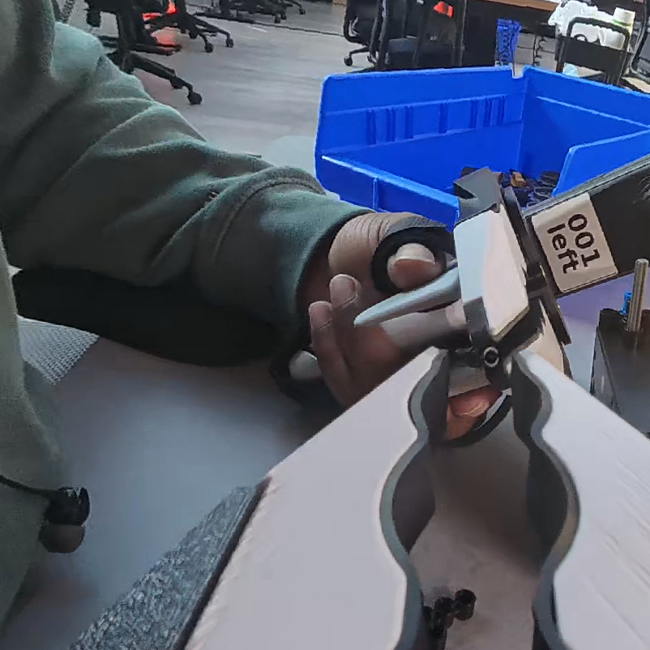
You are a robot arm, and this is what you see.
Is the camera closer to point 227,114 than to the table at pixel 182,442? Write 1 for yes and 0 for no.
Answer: 0
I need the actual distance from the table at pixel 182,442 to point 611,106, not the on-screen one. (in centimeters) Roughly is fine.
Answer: 54 centimeters
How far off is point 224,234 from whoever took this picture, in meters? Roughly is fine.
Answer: 0.35 meters
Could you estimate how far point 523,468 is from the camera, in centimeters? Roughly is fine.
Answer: 28 centimeters
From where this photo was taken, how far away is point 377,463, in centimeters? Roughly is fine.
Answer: 10 centimeters
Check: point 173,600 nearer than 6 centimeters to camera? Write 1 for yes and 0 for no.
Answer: 0
